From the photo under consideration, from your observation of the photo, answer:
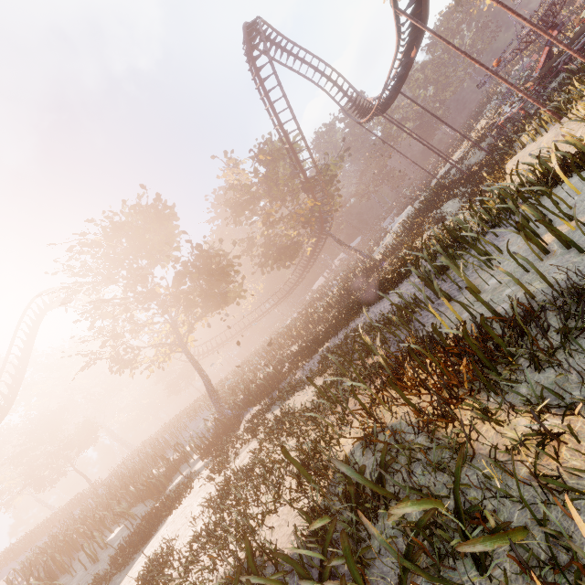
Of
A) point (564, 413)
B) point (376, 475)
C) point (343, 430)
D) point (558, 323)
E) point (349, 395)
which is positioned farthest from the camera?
point (349, 395)

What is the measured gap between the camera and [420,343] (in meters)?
5.48

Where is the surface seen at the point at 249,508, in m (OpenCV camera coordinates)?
(-0.90, 4.49, 6.07)

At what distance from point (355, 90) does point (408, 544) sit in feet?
124

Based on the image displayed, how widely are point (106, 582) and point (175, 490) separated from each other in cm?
317

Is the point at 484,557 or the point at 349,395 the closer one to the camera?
the point at 484,557

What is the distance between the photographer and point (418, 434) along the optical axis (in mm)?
3850

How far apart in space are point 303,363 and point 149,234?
46.1ft

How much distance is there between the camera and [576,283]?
3693 millimetres

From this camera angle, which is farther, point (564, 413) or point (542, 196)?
point (542, 196)

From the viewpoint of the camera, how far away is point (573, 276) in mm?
4023

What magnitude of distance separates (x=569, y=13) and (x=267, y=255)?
167 ft

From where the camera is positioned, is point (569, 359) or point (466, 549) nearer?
point (466, 549)

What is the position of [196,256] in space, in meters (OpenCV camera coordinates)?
(-5.70, -2.15, 17.45)

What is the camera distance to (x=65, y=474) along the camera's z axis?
38438mm

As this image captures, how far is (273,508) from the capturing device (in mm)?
5449

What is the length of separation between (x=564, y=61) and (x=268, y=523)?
28959mm

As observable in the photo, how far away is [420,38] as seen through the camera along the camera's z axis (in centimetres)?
1739

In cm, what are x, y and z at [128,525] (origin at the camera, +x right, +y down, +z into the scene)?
(-724, 1027, 1291)

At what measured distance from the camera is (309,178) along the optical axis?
94.9ft

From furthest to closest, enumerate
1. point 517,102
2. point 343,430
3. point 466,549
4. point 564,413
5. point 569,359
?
point 517,102 > point 343,430 > point 569,359 > point 564,413 > point 466,549

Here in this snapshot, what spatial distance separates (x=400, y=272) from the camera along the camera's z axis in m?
13.1

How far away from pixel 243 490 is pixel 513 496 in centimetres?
668
